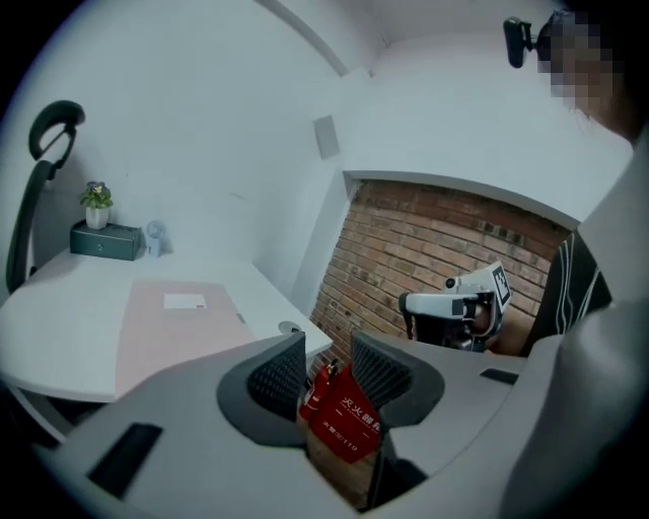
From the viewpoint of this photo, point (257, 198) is 668 mm away.
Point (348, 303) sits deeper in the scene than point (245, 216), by 148 mm.
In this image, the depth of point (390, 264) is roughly 699 mm.
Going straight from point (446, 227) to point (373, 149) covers 519 mm.
